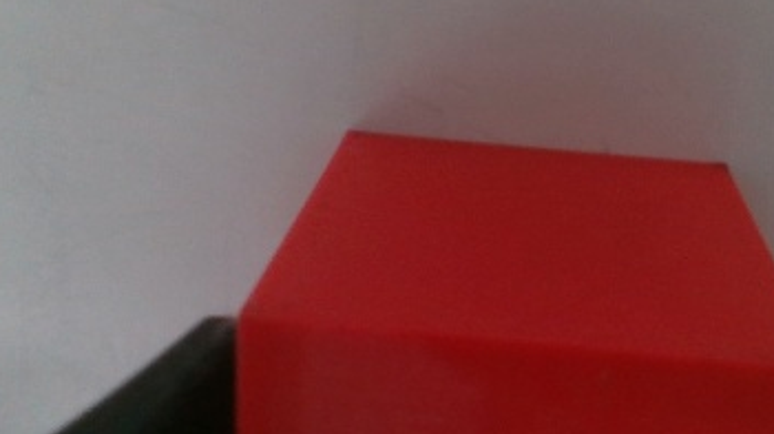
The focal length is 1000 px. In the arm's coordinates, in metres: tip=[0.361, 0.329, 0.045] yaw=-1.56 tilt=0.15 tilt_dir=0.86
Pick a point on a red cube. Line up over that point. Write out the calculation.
Red cube: pixel (531, 328)
Where the gripper would land: (530, 394)
Gap right in the image ~ 0.001 m
Gap up in the image ~ 0.021 m
Image right, in the arm's axes = (cos(yaw), sin(yaw)) = (cos(-1.56), sin(-1.56)) = (0.011, -1.000)
Image up, in the arm's axes = (-sin(yaw), cos(yaw)) = (1.000, 0.011)
Move = gap right * image right + gap up * image up = 0.001 * (0.011, -1.000) + 0.021 * (1.000, 0.011) = (0.021, -0.001) m
New position = tip + move = (0.361, 0.329) + (0.021, -0.001) = (0.382, 0.328) m
Distance to move = sqrt(0.021**2 + (-0.001)**2) = 0.021 m
Lined up to begin with (within 0.02 m)? 0.021 >= 0.02, so no
